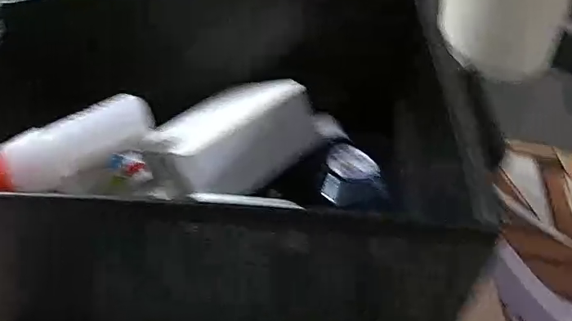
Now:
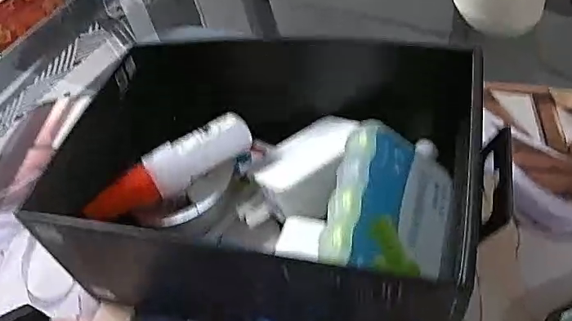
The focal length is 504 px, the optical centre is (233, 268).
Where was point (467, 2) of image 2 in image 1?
[462, 35]
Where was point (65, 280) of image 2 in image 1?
out of view
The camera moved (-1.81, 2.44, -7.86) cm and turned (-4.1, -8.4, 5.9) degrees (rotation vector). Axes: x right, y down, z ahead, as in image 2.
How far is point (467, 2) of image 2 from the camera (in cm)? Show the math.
Same point in image 1: (462, 35)
Lens distortion: too large to triangulate
Estimated depth ≈ 28.7 cm
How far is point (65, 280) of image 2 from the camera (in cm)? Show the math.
Same point in image 1: out of view, so can't triangulate
Estimated depth ≈ 26.3 cm
